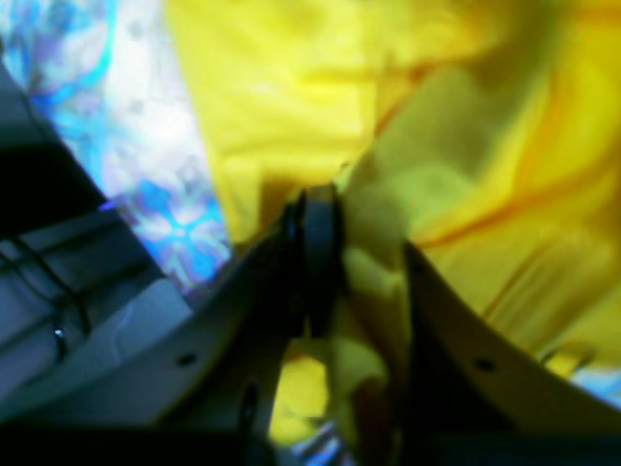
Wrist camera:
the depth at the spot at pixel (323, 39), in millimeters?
~145 mm
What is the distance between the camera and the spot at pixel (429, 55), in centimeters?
~13.5 cm
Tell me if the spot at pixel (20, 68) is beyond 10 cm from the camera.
yes
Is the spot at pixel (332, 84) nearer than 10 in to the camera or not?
yes
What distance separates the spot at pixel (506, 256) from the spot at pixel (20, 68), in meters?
~0.235 m
